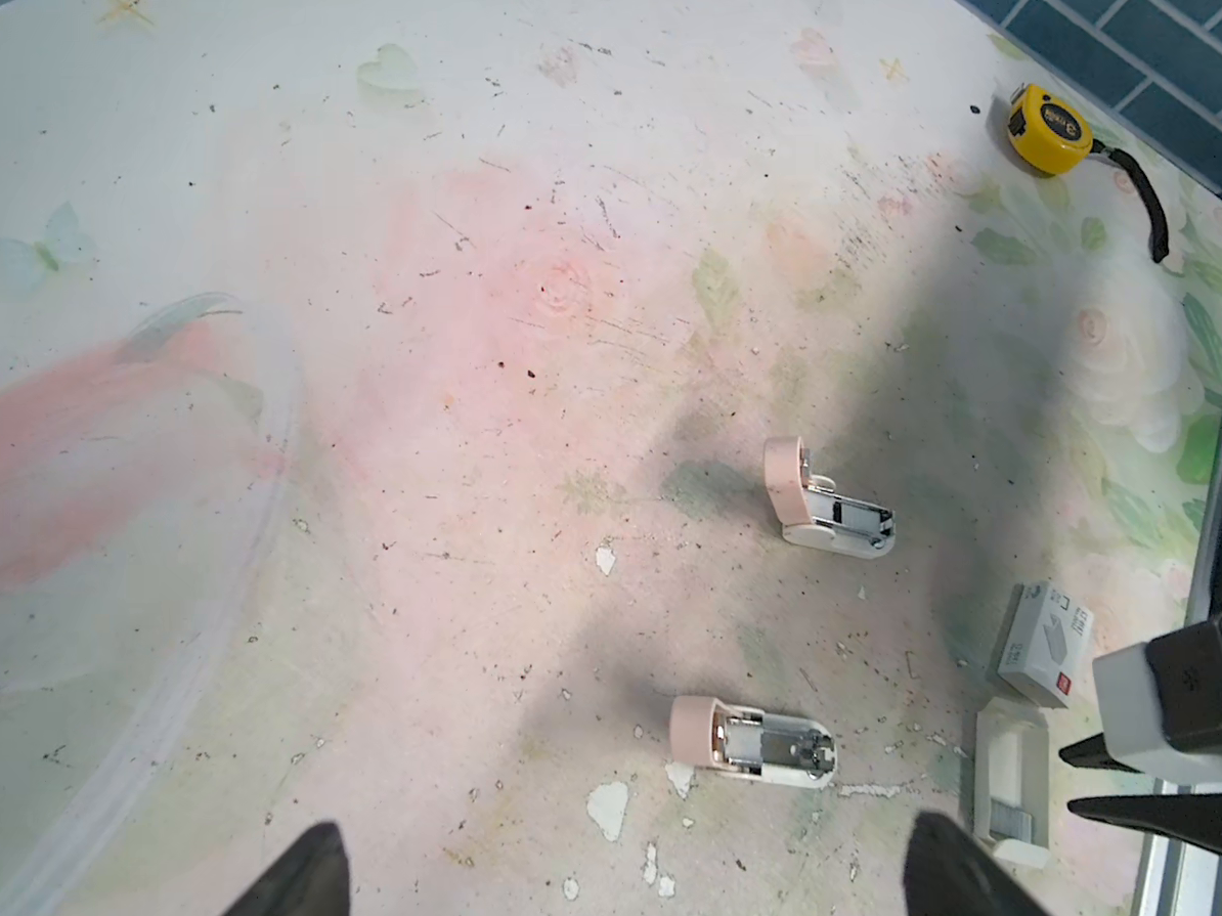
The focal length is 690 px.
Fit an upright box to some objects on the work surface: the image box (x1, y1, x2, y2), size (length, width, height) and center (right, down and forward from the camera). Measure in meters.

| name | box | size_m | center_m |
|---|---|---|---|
| pink and white stapler | [763, 437, 893, 559] | [0.091, 0.029, 0.060] | [0.107, 0.020, 0.335] |

